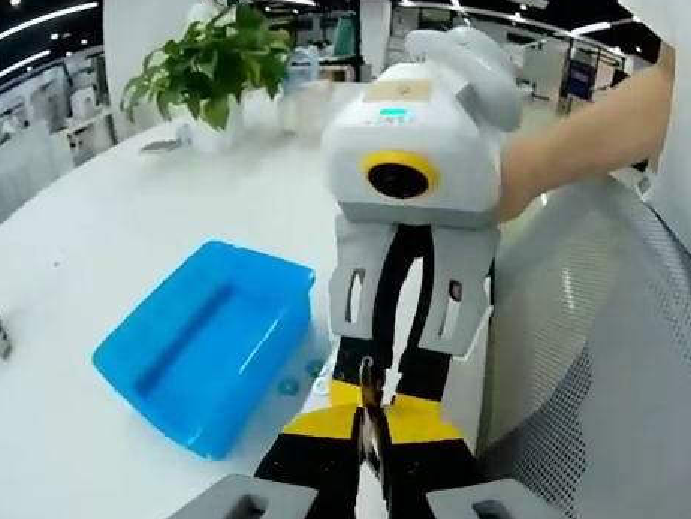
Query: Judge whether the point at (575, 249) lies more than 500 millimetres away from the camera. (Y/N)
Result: N.
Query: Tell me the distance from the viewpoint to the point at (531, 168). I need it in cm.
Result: 18.6 centimetres.
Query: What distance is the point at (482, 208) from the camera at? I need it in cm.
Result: 12.2 centimetres.
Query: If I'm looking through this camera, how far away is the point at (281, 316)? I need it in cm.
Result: 22.6 centimetres.
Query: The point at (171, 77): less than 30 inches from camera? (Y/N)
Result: Y.
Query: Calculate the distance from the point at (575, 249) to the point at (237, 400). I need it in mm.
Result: 302 millimetres.
